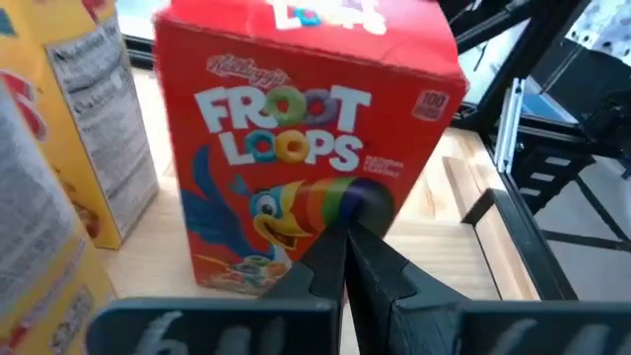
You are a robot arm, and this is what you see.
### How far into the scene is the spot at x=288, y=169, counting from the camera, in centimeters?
about 9.4 cm

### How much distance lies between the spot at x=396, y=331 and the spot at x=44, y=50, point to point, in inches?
about 4.6 in

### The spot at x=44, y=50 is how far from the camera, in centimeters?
about 8.9 cm

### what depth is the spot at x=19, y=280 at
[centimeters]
about 7.6 cm

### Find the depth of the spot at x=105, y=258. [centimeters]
about 14.9 cm

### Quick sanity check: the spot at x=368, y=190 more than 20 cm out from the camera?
no

